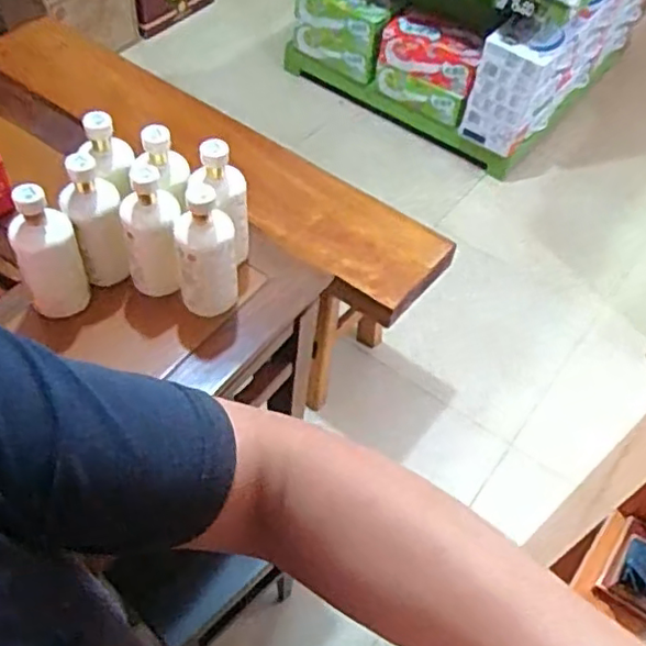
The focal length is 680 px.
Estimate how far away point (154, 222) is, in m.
0.890
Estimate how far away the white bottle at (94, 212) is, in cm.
94.4
